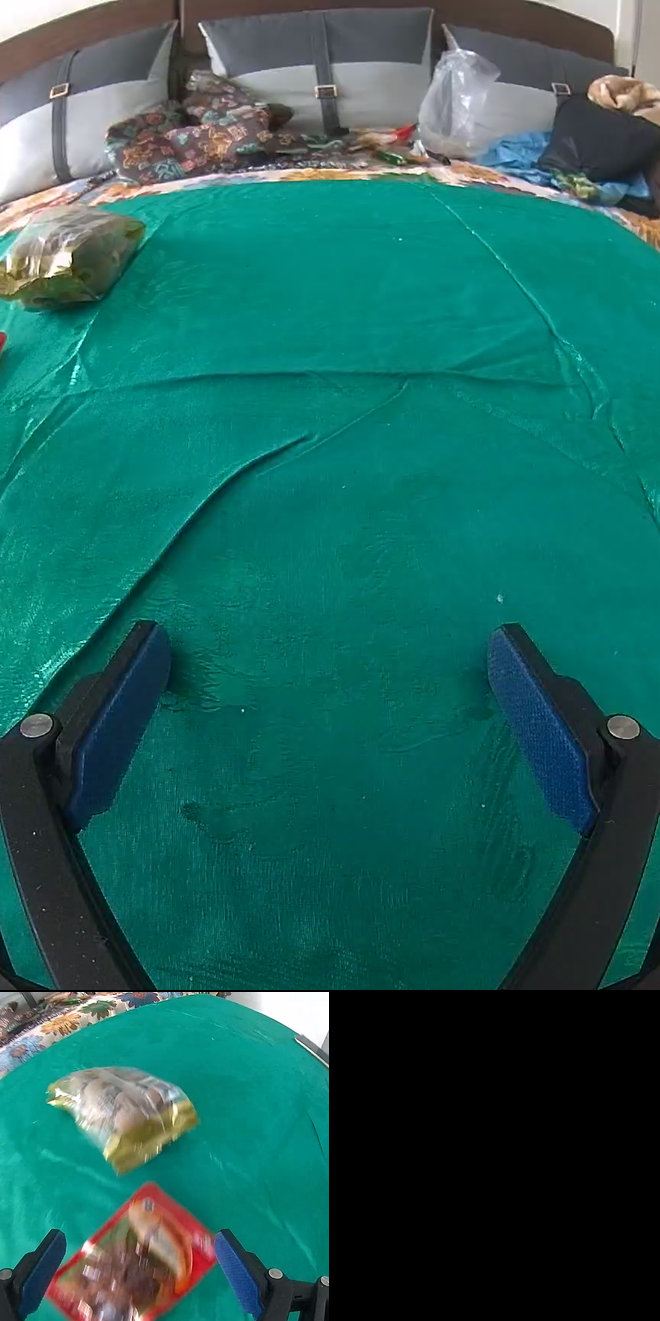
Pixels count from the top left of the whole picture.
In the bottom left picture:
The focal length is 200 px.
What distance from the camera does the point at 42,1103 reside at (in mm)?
201

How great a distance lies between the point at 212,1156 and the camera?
172 mm

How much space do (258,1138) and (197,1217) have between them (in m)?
0.100

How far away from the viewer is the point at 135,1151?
12.7 centimetres

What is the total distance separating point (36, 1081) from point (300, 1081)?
377mm

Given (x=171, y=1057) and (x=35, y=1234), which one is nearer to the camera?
(x=35, y=1234)

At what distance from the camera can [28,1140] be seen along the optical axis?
6.90 inches

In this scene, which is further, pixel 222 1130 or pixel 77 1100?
pixel 222 1130

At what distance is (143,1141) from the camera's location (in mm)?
130

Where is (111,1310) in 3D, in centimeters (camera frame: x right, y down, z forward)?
(-3.1, 9.9, 10.0)

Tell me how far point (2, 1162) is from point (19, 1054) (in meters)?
0.472

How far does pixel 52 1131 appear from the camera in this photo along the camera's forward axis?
18.1 centimetres

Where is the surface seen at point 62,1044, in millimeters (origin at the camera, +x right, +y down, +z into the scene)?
(-163, -195, 274)

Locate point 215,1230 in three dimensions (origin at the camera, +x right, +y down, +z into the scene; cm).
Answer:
(3.9, 5.4, 14.1)

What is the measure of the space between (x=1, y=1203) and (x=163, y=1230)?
0.150m

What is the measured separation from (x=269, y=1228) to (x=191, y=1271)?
0.238 feet

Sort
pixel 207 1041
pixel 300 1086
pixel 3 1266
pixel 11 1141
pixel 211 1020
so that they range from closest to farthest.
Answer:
pixel 3 1266 < pixel 11 1141 < pixel 300 1086 < pixel 207 1041 < pixel 211 1020

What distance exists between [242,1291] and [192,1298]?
63mm

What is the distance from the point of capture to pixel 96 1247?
0.393 feet

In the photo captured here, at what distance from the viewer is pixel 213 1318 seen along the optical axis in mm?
108

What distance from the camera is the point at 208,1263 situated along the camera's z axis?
12.7cm

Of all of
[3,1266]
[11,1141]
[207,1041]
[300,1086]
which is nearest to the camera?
[3,1266]

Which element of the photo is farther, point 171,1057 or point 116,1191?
point 171,1057
